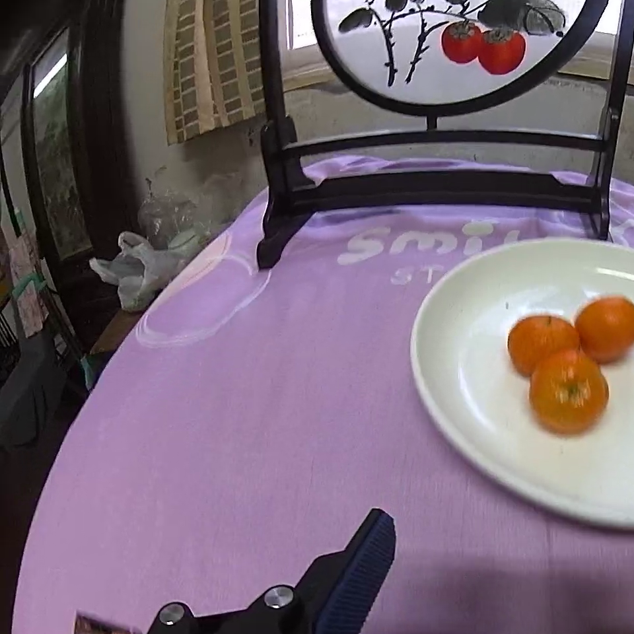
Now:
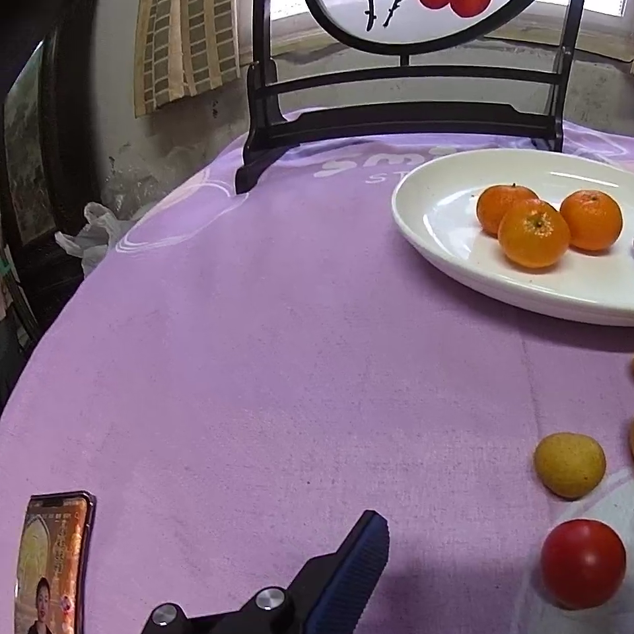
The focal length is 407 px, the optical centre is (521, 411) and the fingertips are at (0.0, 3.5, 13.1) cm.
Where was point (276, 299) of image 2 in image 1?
[296, 453]
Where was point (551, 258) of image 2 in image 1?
[586, 420]
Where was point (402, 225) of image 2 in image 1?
[421, 387]
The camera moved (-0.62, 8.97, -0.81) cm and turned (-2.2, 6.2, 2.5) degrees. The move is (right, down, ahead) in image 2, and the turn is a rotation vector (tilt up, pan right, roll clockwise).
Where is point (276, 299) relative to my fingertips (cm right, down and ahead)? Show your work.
Match in image 1: (296, 453)
Lens distortion: too large to triangulate
Estimated depth ≈ 20.7 cm
Right of the camera ≈ -14.8 cm
Down from the camera ≈ -6.8 cm
Offset = (right, down, depth) - fingertips = (-14.8, -6.8, 20.7) - (0.0, 3.5, 13.1) = (-14.8, -10.3, 7.6) cm
Is that point where the fingertips would close? no
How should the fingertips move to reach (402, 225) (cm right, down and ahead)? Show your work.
Match in image 1: (421, 387)
Lens distortion: too large to triangulate
Estimated depth ≈ 20.6 cm
Right of the camera ≈ -6.7 cm
Down from the camera ≈ -10.5 cm
Offset = (right, down, depth) - fingertips = (-6.7, -10.5, 20.6) - (0.0, 3.5, 13.1) = (-6.7, -14.0, 7.5) cm
Is that point where the fingertips would close? no
